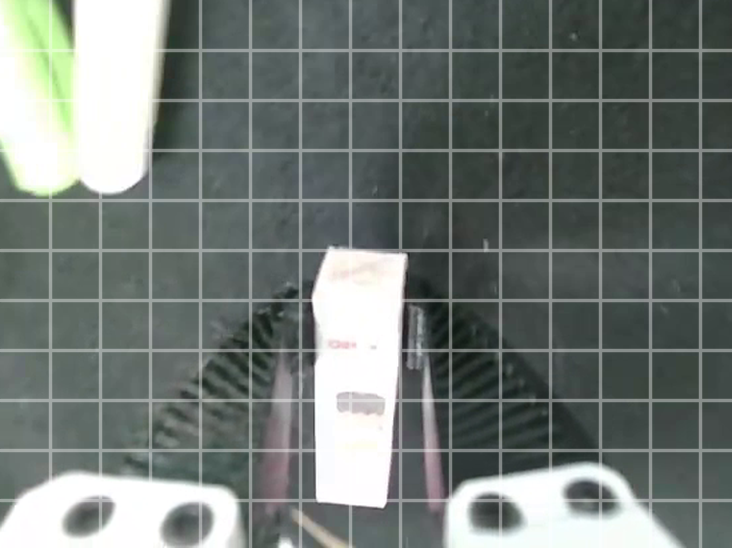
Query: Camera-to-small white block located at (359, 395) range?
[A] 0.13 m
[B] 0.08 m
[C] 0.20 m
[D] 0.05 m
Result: A
